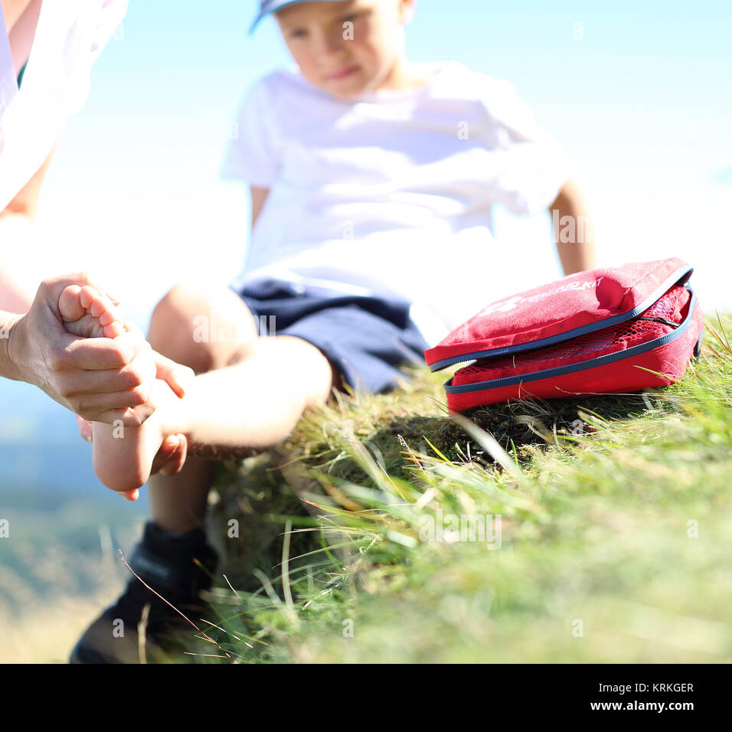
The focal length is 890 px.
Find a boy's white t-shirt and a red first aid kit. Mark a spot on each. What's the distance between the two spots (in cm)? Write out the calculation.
Boy's white t-shirt: at (393, 186), depth ≈ 101.8 cm
Red first aid kit: at (578, 337), depth ≈ 65.3 cm
Offset in the image plane ≈ 19.6 cm
Depth offset = 101.8 − 65.3 = 36.5 cm
Straight-line distance = √(offset in the image plane² + depth offset²) = √(19.6² + 36.5²) = 41.4 cm
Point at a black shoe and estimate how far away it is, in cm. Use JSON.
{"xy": [161, 619], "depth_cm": 83.1}
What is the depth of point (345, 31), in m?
1.030
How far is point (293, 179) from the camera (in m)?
1.097
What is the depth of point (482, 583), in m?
0.433
